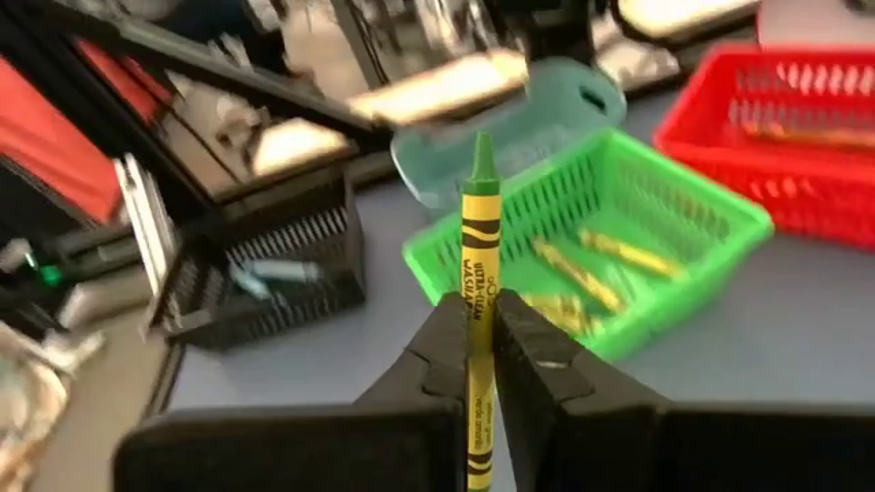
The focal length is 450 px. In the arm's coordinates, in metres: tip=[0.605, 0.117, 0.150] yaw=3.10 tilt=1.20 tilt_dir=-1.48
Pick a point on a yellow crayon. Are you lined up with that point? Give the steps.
Yellow crayon: pixel (481, 190)
Going straight down, the gripper lands at: (480, 318)
Gap right in the image ≈ 0.010 m
Gap up in the image ≈ 0.008 m
Image right, in the arm's axes = (cos(yaw), sin(yaw)) = (cos(3.10), sin(3.10)) = (-0.999, 0.042)
Image up, in the arm's axes = (-sin(yaw), cos(yaw)) = (-0.042, -0.999)
Move = gap right * image right + gap up * image up = 0.010 * (-0.999, 0.042) + 0.008 * (-0.042, -0.999) = (-0.010, -0.008) m
New position = tip + move = (0.605, 0.117) + (-0.010, -0.008) = (0.595, 0.109) m
Length of the move = sqrt((-0.010)^2 + (-0.008)^2) = 0.013 m
Lined up (within 0.02 m)? 0.013 < 0.02, so yes
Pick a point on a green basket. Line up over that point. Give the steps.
Green basket: pixel (609, 189)
Going straight down, the gripper lands at: (480, 318)
Gap right in the image ≈ 0.069 m
Gap up in the image ≈ 0.173 m
Image right, in the arm's axes = (cos(yaw), sin(yaw)) = (cos(3.10), sin(3.10)) = (-0.999, 0.042)
Image up, in the arm's axes = (-sin(yaw), cos(yaw)) = (-0.042, -0.999)
Move = gap right * image right + gap up * image up = 0.069 * (-0.999, 0.042) + 0.173 * (-0.042, -0.999) = (-0.076, -0.170) m
New position = tip + move = (0.605, 0.117) + (-0.076, -0.170) = (0.529, -0.053) m
Length of the move = sqrt((-0.076)^2 + (-0.170)^2) = 0.186 m
Already lined up (within 0.02 m)? 0.186 >= 0.02, so no
